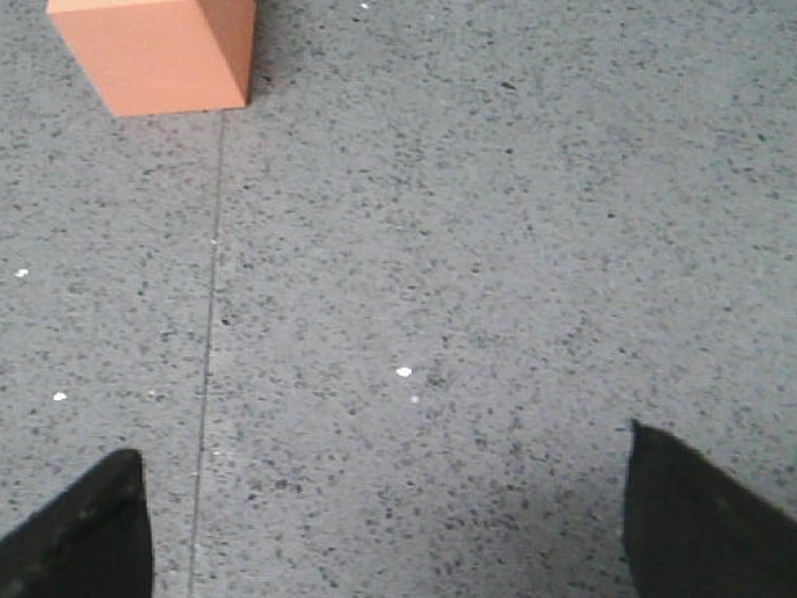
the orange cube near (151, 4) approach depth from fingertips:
21.8 centimeters
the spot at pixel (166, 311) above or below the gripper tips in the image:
above
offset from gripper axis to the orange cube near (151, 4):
8.7 centimeters to the left and 6.1 centimeters up
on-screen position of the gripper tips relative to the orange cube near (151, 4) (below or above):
below
